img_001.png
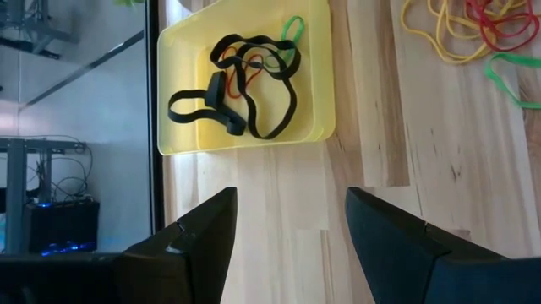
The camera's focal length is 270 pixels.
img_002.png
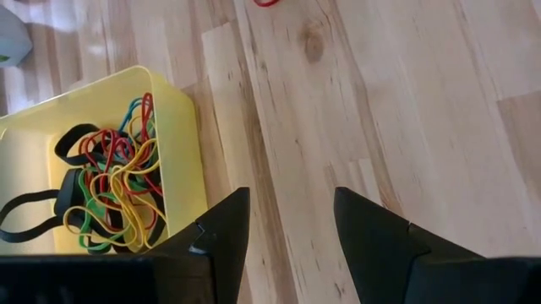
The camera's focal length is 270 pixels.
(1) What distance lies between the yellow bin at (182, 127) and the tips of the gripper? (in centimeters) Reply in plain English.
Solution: Measured at the fingertips, my distance to the yellow bin at (182, 127) is 17.7 centimeters.
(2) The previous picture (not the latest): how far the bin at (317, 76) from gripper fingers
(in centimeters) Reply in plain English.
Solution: The bin at (317, 76) lies roughly 19.3 centimeters from the fingertips.
